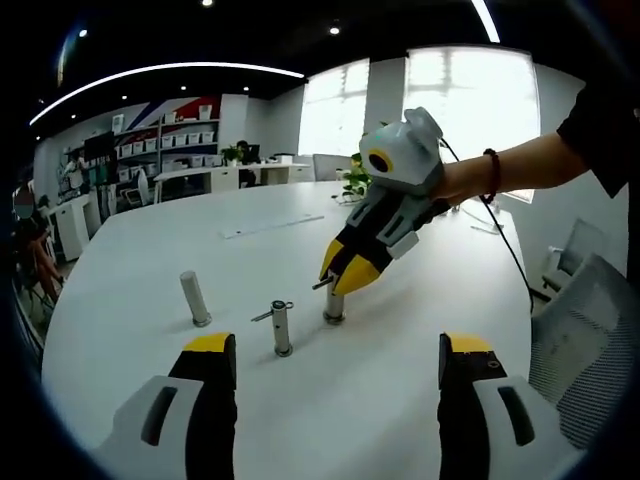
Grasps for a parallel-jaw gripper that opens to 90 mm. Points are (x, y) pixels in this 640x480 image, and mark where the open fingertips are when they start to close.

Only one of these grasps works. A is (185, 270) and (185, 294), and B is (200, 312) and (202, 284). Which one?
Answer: B

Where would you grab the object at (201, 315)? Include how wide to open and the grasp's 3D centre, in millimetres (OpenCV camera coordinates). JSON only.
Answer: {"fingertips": [[171, 309], [217, 288]], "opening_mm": 63, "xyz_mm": [-152, 61, 191]}

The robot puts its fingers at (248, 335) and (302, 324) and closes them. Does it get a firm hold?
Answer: Yes

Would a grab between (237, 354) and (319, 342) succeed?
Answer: No

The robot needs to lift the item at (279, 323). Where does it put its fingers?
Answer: [[259, 355], [295, 309]]

